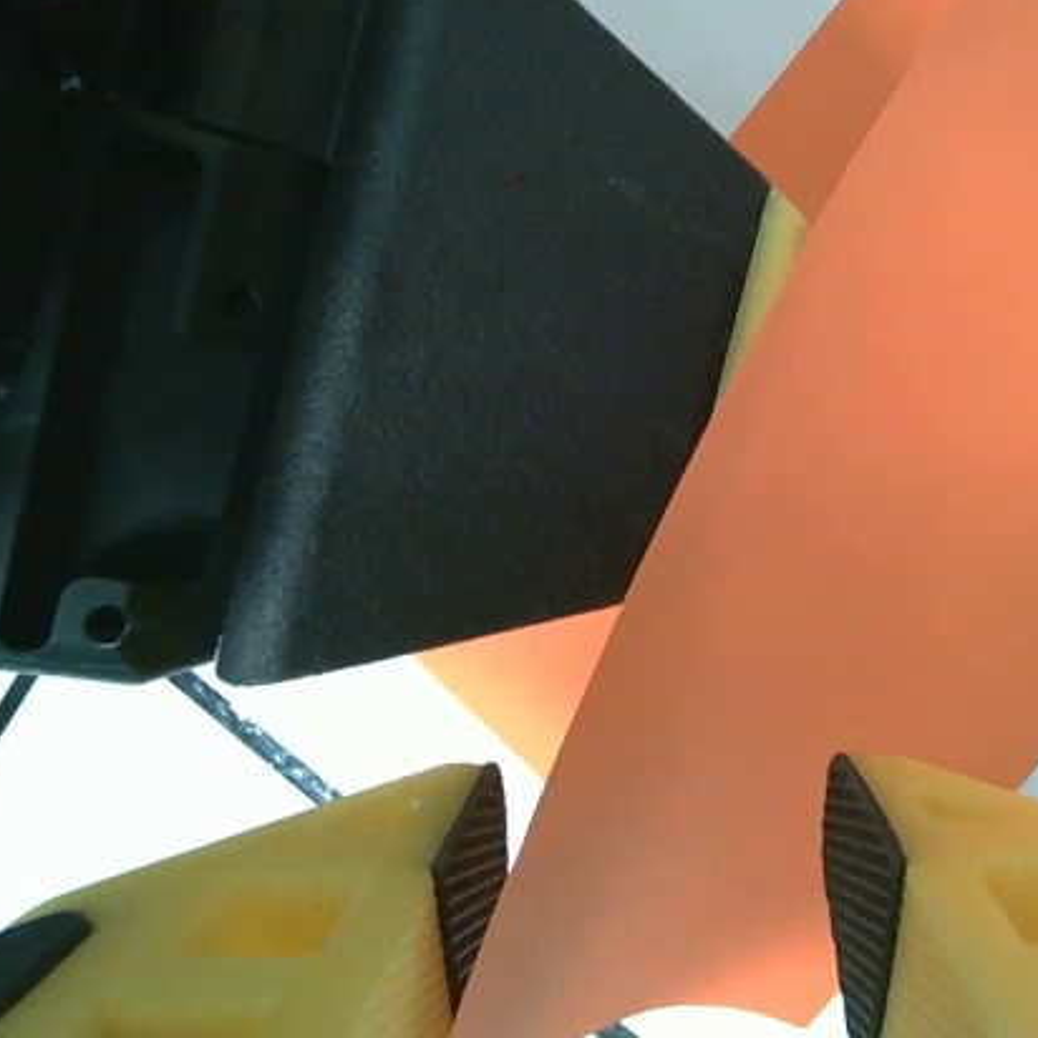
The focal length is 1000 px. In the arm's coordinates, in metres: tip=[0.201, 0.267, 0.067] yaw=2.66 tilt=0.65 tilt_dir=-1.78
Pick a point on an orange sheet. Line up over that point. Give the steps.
Orange sheet: at (525, 678)
Where the gripper would land: (741, 734)
Offset right in the image ≈ -0.034 m
Offset up in the image ≈ 0.008 m
Image right, in the arm's axes = (cos(yaw), sin(yaw)) = (cos(2.66), sin(2.66)) = (-0.886, 0.463)
Image up, in the arm's axes = (-sin(yaw), cos(yaw)) = (-0.463, -0.886)
Move = offset right · image right + offset up · image up = -0.034 · (-0.886, 0.463) + 0.008 · (-0.463, -0.886) = (0.026, -0.023) m
New position = tip + move = (0.201, 0.267) + (0.026, -0.023) = (0.227, 0.244) m
Distance to move = √(0.026² + (-0.023)²) = 0.035 m
Lined up already (within 0.02 m)? 0.035 ≥ 0.02, so no
